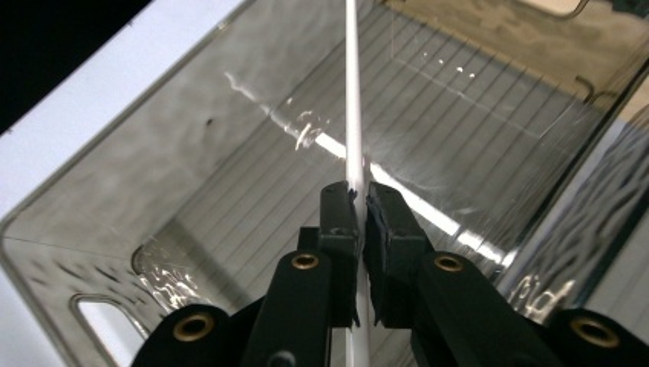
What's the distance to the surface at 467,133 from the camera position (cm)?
19.4 cm
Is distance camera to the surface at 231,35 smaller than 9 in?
yes
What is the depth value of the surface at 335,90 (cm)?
21.8 cm
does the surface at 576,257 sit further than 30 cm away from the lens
no
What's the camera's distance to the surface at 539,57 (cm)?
19.6 cm
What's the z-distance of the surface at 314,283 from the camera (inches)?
2.5 in
